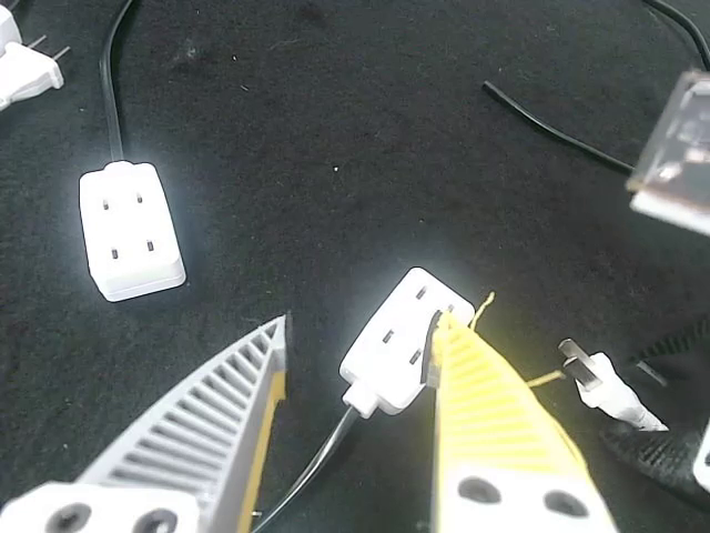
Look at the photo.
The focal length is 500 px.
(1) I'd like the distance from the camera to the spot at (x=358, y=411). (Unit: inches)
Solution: 6.7 inches
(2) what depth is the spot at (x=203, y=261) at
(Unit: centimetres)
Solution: 20.4 centimetres
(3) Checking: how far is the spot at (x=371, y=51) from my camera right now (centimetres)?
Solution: 29.5 centimetres
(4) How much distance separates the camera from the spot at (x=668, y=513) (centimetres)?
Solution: 18.4 centimetres
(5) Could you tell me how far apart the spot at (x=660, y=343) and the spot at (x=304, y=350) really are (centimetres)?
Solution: 14.0 centimetres
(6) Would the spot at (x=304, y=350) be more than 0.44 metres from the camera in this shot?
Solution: no
